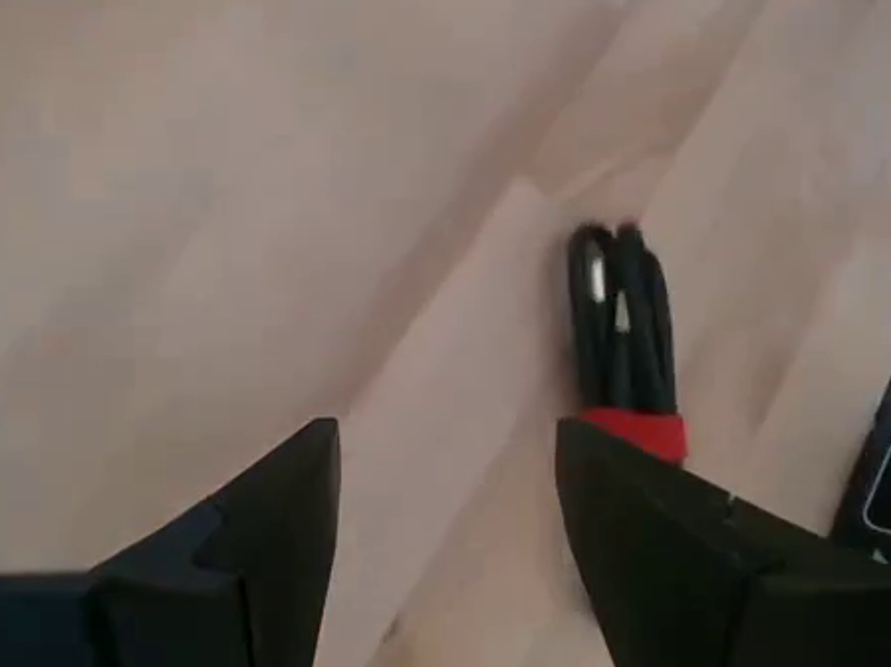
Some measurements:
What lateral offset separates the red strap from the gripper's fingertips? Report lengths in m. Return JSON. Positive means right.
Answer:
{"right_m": 0.066}
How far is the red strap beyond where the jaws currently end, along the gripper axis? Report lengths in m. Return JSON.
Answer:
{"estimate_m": 0.073}
